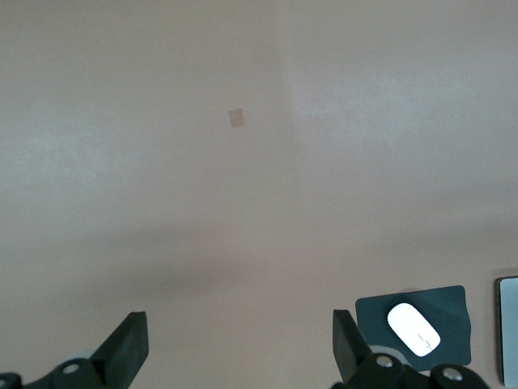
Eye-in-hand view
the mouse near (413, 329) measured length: 4in
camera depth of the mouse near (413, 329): 22in
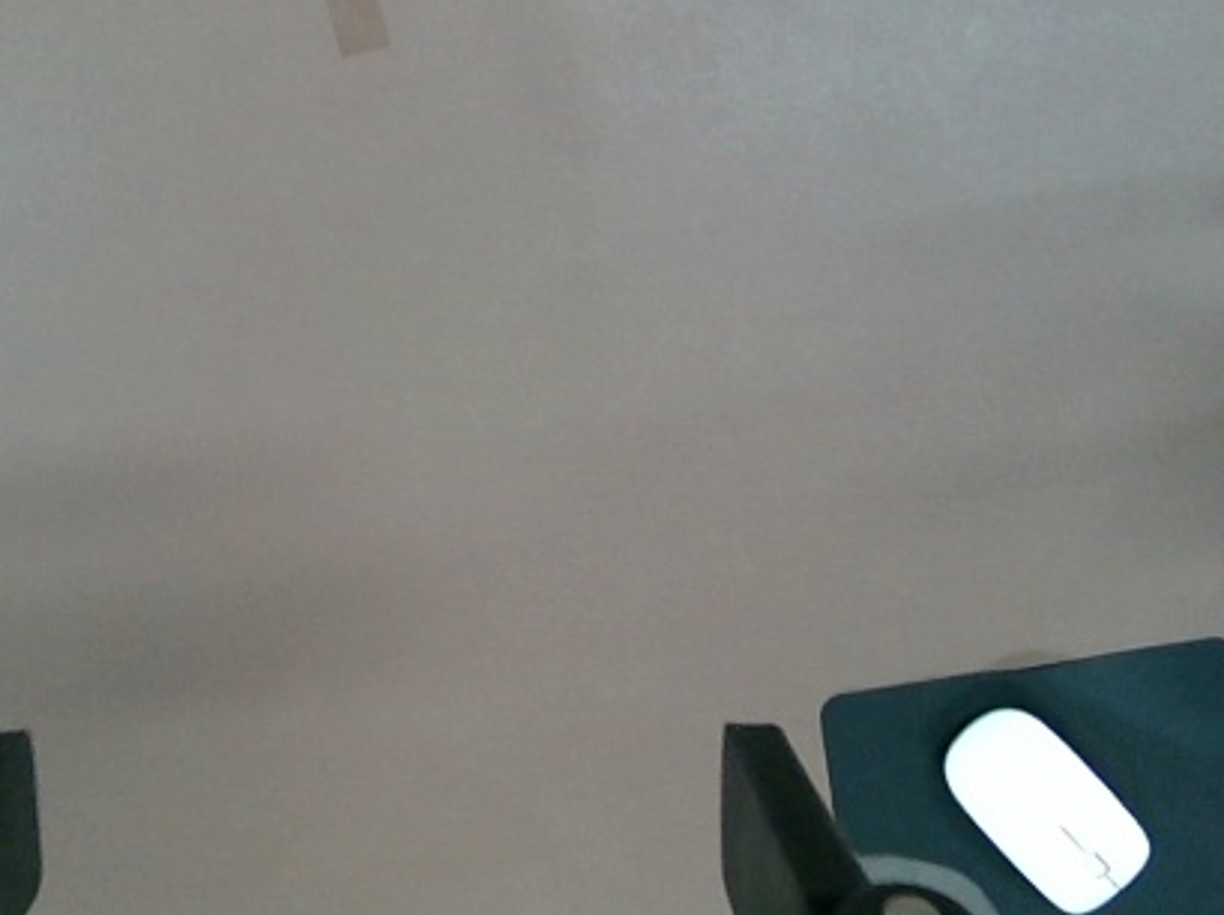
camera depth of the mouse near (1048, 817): 21in
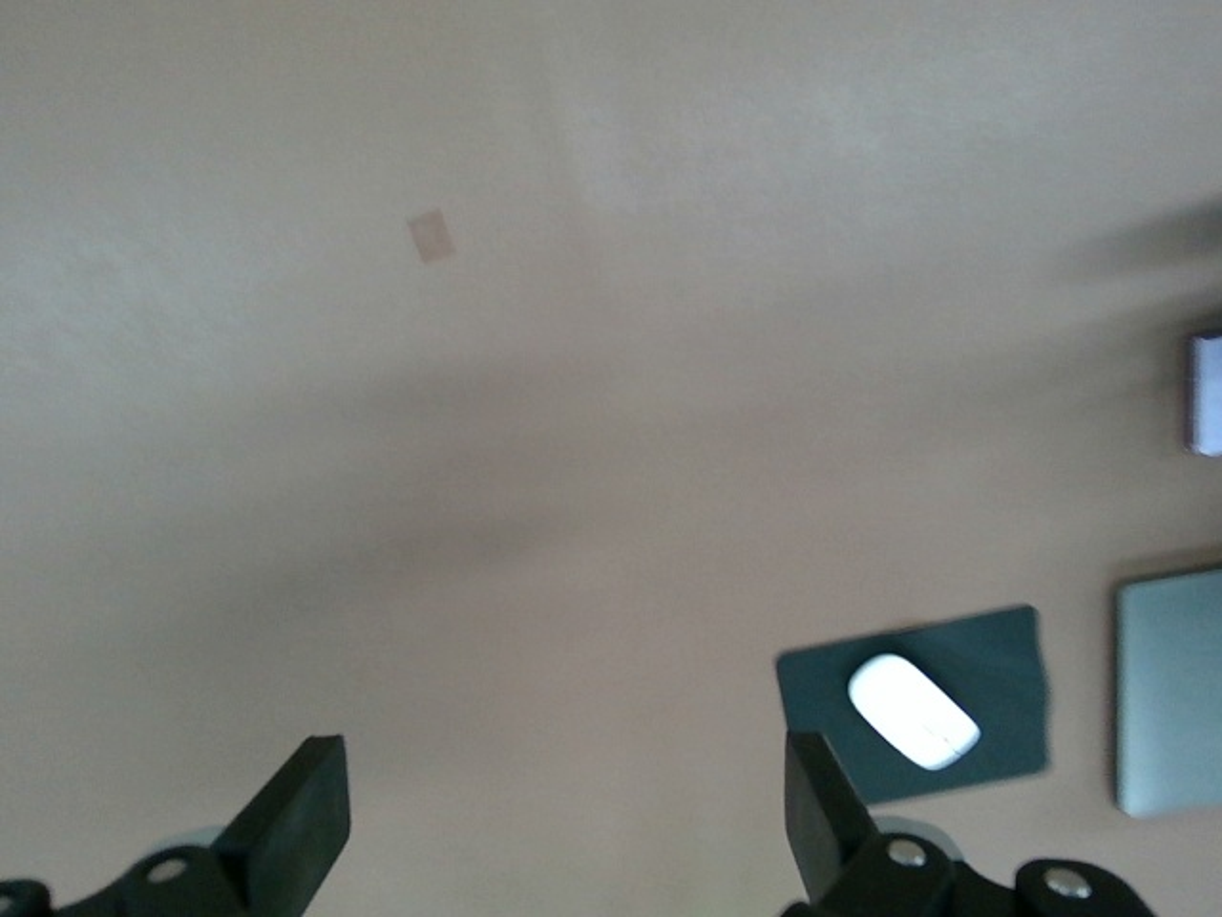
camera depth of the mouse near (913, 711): 22in
